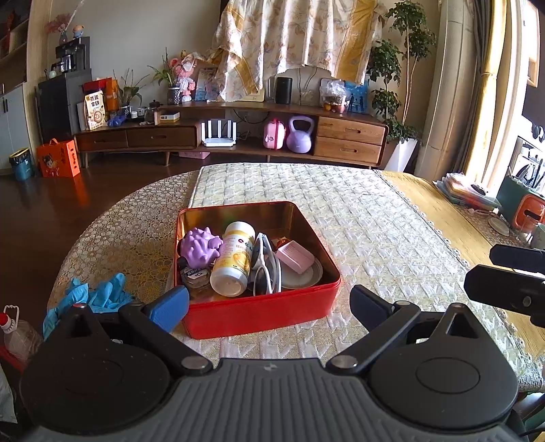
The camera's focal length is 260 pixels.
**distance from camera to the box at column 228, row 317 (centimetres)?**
It's 24.5 centimetres away.

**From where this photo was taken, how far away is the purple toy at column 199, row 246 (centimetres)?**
I'd say 29.6 centimetres.

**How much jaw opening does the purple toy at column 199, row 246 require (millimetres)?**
Looks like 44 millimetres.

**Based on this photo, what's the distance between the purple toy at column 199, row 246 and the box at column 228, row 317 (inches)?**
3.7 inches

